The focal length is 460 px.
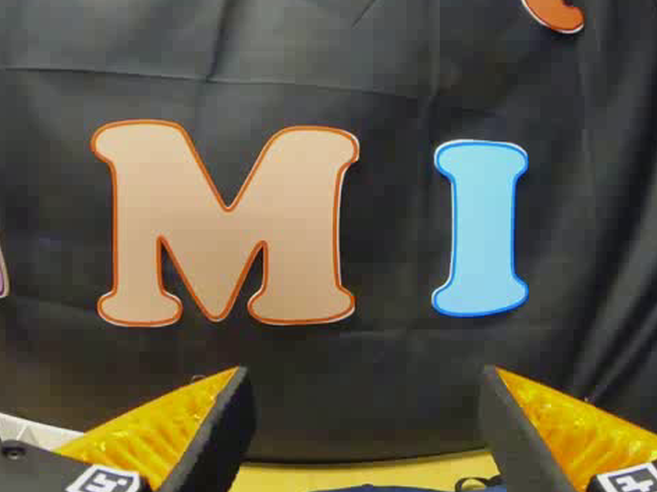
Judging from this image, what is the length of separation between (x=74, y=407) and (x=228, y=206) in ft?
1.651

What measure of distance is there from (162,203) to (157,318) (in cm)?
19.1

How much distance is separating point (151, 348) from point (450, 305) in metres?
0.460

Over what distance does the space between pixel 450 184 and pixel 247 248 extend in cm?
32.0

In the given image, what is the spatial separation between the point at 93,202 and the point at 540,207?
2.323 feet

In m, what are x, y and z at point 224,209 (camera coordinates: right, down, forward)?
(-0.145, -0.055, 0.609)

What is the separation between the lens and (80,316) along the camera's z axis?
2.031ft

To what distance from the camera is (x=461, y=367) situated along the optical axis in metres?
0.663

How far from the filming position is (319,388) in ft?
2.158

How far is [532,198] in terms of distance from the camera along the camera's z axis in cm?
67.2

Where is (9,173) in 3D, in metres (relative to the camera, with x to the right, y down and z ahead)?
(-0.529, -0.110, 0.585)

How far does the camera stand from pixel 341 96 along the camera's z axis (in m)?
0.636

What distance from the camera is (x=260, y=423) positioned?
0.665 metres

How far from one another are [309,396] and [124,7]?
778 millimetres

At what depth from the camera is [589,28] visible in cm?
69.9

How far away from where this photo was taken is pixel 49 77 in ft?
1.920

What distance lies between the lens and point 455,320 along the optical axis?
655 mm

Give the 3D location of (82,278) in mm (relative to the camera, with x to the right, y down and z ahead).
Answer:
(-378, 69, 614)
